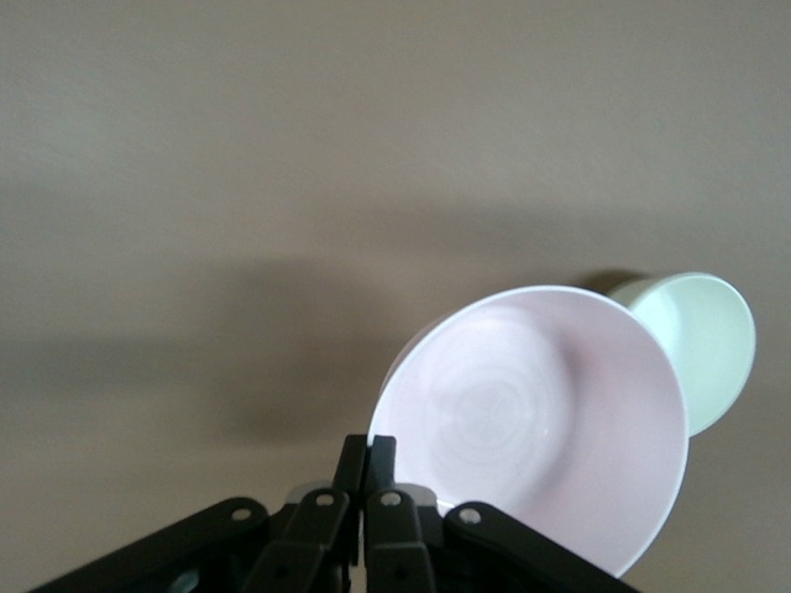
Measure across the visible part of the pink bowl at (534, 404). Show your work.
Actual span ≈ 10.9 cm
Opposite edges: (399, 358), (685, 463)
Apparent span = √((685 - 399)² + (463 - 358)²) = 305 px
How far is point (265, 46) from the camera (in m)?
0.254
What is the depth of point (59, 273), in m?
0.256
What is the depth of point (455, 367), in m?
0.188
